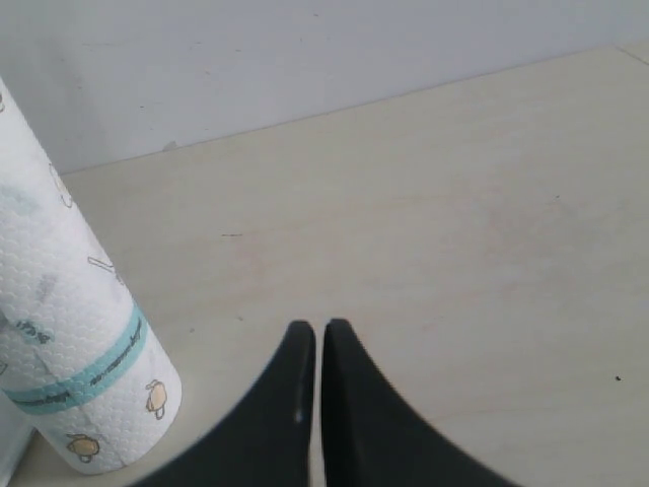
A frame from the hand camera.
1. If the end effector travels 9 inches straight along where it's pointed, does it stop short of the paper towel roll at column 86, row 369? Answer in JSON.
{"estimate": false}
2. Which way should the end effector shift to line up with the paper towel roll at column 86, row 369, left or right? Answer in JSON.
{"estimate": "left"}
